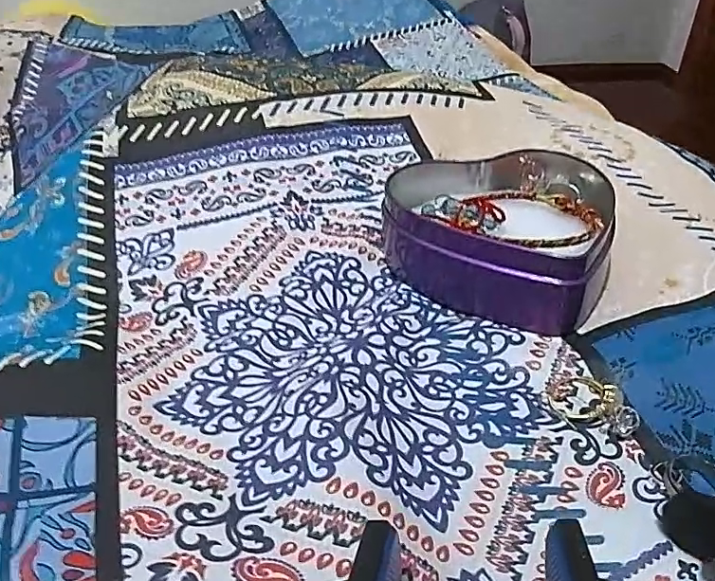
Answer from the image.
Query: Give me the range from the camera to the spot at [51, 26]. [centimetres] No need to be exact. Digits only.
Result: 63
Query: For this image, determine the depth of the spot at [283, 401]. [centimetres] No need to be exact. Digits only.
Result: 19
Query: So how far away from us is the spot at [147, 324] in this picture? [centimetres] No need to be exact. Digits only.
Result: 23
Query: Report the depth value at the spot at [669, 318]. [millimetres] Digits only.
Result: 206
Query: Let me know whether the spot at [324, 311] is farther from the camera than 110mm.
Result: yep
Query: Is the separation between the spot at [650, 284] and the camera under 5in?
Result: nope
